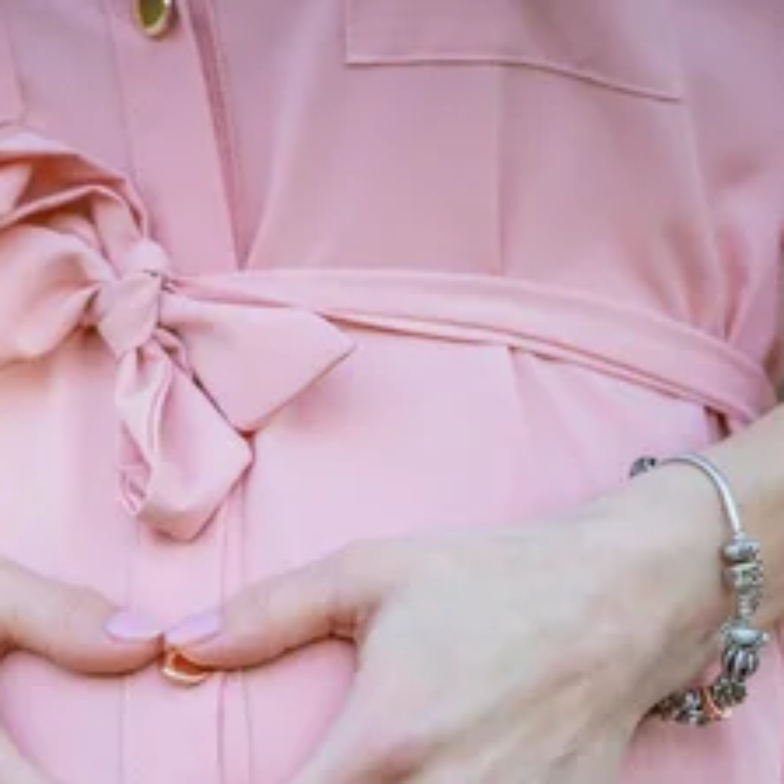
Q1. Estimate, in the real 3D scene, the distance from the silver bracelet @ (740, 617) to the tied fabric bow @ (117, 285). Give it in cm. Digits only.
A1. 18.2

Q2. Work out how long the silver bracelet @ (740, 617) is. Give it in cm. Digits only.
A2. 6.4

Q3. I want to know how far the silver bracelet @ (740, 617) is from the camera. Give it in cm. Digits only.
A3. 78.3

